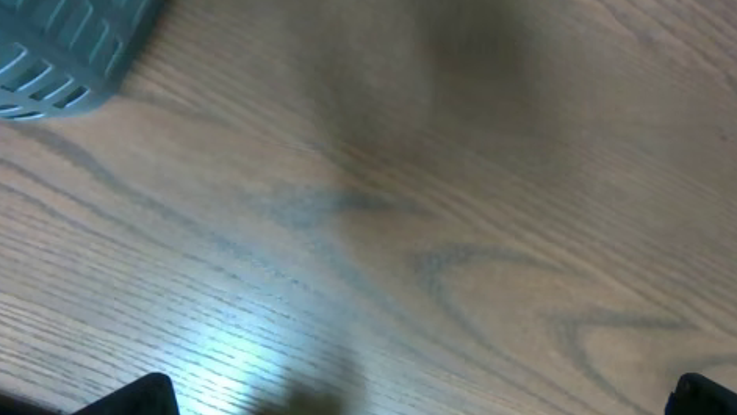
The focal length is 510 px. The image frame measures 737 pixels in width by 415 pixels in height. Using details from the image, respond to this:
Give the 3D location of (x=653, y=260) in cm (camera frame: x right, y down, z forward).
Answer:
(20.8, 3.9, 35.2)

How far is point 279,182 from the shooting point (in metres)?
0.337

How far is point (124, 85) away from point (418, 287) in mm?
226

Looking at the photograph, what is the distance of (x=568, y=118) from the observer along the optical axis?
13.97 inches

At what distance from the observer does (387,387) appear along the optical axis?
332 millimetres

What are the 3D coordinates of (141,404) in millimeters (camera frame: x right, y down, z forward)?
(-38, 33, 87)

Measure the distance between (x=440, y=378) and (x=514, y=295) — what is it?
0.248 feet

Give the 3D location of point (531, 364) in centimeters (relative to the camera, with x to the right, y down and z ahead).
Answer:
(11.3, 10.8, 34.0)

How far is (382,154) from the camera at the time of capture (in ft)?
1.126

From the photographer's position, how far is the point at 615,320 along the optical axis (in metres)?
0.346

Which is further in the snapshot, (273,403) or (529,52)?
(529,52)

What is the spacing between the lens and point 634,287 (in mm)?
349

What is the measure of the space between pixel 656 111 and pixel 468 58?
0.148m

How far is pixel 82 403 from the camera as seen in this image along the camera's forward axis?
31.9cm

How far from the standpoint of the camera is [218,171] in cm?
33.5

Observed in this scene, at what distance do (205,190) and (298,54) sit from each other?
0.352 ft

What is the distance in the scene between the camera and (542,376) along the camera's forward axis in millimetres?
340

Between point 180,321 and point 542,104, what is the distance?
282mm

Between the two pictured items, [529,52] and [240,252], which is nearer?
[240,252]

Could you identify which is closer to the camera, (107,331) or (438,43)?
(107,331)

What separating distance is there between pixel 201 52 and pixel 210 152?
6.5 centimetres
